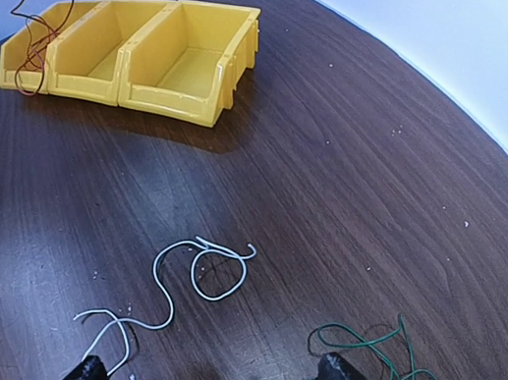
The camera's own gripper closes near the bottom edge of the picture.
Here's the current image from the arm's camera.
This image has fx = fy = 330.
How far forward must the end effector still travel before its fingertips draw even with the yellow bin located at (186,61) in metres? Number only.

0.421

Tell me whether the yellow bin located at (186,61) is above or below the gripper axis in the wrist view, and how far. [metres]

up 0.085

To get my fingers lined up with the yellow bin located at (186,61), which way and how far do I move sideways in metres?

left 0.033

